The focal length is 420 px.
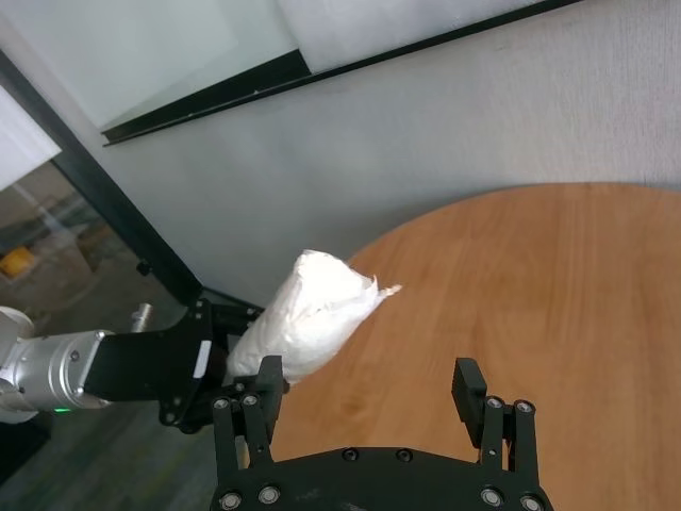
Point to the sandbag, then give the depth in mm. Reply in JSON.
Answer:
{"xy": [303, 320], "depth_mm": 218}

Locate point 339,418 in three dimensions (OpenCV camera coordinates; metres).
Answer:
(-0.001, 0.180, 0.468)

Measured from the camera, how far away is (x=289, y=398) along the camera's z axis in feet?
1.725

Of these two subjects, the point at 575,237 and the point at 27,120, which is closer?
the point at 575,237

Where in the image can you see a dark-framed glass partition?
[97,192]

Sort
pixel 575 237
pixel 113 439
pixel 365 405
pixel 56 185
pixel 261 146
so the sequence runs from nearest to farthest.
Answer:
pixel 365 405
pixel 575 237
pixel 261 146
pixel 113 439
pixel 56 185

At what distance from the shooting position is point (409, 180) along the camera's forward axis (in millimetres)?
796

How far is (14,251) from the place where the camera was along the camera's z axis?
10.841 feet

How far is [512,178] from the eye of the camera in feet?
2.129

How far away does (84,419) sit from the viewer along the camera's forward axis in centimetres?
215.1

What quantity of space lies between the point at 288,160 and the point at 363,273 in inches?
18.02

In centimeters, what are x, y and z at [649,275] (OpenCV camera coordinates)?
(31.6, 1.8, 42.5)

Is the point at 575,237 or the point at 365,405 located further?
the point at 575,237

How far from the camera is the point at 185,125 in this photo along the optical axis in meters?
1.201

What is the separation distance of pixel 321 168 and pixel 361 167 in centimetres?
12.3

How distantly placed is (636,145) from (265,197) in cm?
91.6

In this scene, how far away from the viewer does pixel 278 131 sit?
942 millimetres

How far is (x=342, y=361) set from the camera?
0.533 meters

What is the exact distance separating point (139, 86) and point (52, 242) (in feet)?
9.739
